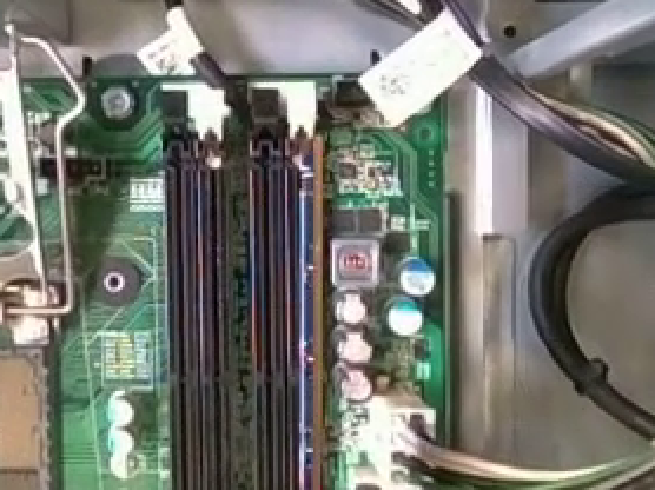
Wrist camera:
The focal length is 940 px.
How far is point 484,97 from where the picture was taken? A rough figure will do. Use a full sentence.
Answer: Relative to the camera, point 484,97 sits at a depth of 23 centimetres.
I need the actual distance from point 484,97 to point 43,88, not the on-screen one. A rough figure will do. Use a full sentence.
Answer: Taking depth into account, point 484,97 and point 43,88 are 11 centimetres apart.
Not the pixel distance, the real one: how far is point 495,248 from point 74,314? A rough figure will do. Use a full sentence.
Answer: The estimated distance from point 74,314 to point 495,248 is 11 centimetres.
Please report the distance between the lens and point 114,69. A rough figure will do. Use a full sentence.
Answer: From the lens, point 114,69 is about 23 centimetres away.
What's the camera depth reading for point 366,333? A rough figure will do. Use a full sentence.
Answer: From where the picture was taken, point 366,333 is about 22 centimetres away.
